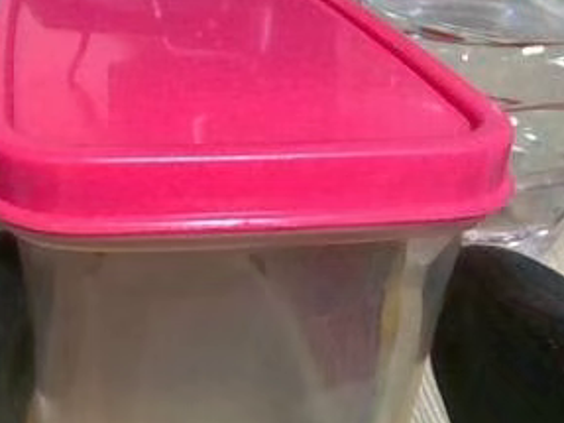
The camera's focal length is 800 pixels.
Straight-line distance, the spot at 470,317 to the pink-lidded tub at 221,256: 1.2 inches.
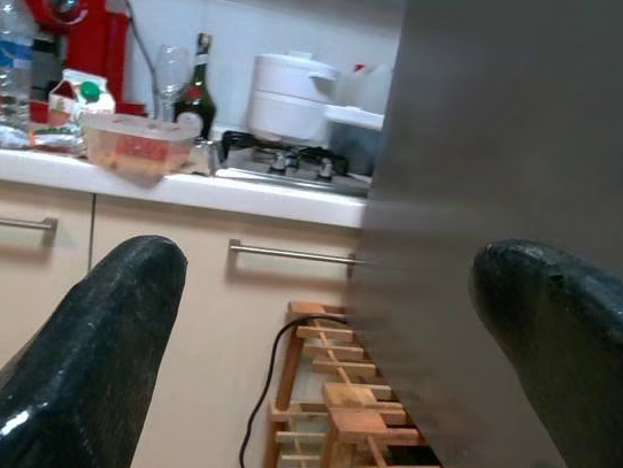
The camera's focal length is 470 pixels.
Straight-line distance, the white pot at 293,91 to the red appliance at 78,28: 16.2 inches.
